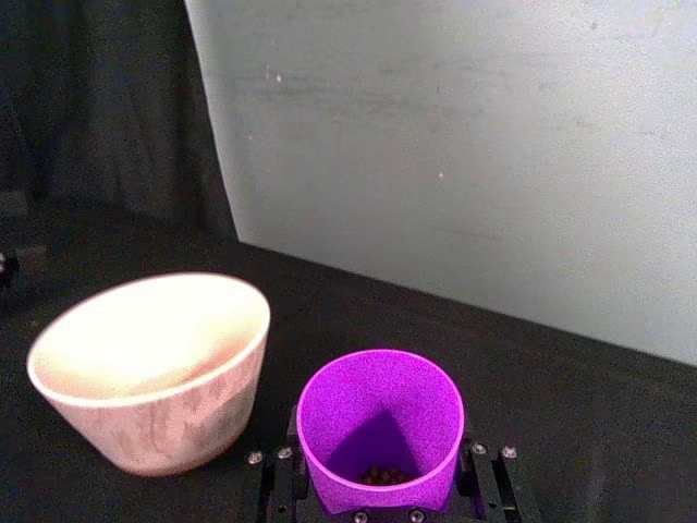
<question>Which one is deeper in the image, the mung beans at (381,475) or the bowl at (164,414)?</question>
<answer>Farther: the bowl</answer>
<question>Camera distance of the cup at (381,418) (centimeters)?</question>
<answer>Its depth is about 16.3 centimeters.</answer>
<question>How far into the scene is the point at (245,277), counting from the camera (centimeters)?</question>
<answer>Around 47.6 centimeters.</answer>
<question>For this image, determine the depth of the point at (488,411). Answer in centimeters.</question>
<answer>Maybe 30.7 centimeters.</answer>
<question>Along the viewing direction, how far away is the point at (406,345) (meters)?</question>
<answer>Estimated at 0.369 meters.</answer>
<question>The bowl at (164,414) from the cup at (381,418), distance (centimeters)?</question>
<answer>roughly 11.6 centimeters</answer>
